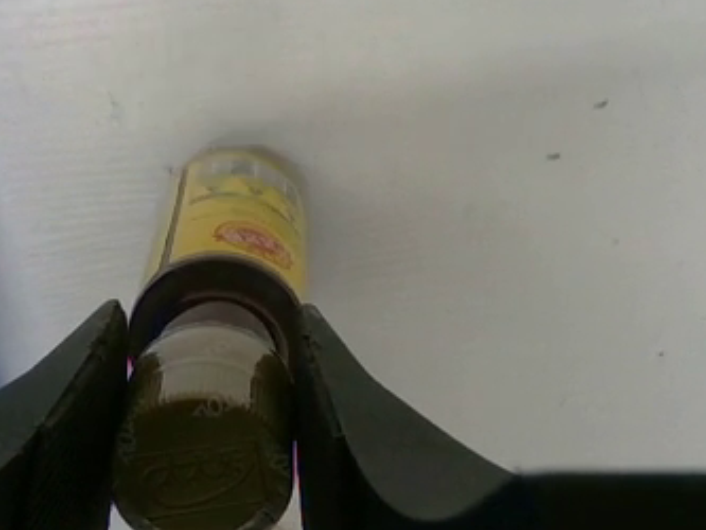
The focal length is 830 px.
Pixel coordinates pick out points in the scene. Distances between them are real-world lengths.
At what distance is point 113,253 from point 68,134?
43 millimetres

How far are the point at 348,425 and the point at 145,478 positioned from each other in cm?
4.2

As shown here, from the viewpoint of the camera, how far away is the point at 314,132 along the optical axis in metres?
0.270

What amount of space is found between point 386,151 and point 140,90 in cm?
8.2

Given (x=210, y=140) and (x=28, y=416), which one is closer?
(x=28, y=416)

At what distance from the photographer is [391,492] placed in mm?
71

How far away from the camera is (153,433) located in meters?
0.118

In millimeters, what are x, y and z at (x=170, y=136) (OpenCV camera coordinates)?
(-59, -42, 264)

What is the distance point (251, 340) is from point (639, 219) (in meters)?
0.198

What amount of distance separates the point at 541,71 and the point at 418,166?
49 millimetres

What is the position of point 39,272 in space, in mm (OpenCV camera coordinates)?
(-107, 3, 274)

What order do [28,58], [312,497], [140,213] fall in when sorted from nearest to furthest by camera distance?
[312,497]
[28,58]
[140,213]

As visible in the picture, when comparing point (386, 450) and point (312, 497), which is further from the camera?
point (312, 497)

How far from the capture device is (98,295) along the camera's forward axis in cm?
28.0

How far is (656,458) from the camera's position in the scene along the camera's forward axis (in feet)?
1.084

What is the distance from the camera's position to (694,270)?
0.305m

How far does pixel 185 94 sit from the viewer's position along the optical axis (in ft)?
0.854

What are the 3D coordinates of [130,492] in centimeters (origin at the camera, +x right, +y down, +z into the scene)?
(-3.3, 3.3, 12.0)

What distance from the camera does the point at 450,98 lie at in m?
0.272

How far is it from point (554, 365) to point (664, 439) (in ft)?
0.180

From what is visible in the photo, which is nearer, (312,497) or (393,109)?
(312,497)

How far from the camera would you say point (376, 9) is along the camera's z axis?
25.9 cm

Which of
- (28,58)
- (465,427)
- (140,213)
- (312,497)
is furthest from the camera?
(465,427)
